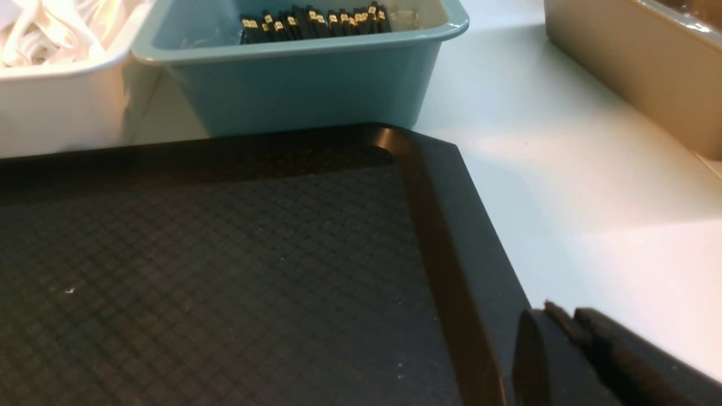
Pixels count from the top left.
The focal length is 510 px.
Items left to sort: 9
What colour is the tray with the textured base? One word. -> Black
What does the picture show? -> A black tray with a textured base sits on a white surface, with a white bin holding white cords, a blue-grey bin of thin black items with gold-coloured bands, and a tan container behind it, and dark gripper parts at the lower right.
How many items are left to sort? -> There are 9 items left to sort.
Need depth of the blue-grey bin at [310, 85] from the camera. Use metres. Number only. -> 0.358
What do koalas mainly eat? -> Eucalyptus leaves
Is it the surface at [453, 68] or the surface at [659, 258] that's closer to the camera? -> surface at [659, 258]
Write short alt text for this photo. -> A black tray on a white table with several bins around it.
Quick check: how far is the surface at [527, 266] from the blue-grey bin at [310, 85]? Use metres. Number only. -> 0.188
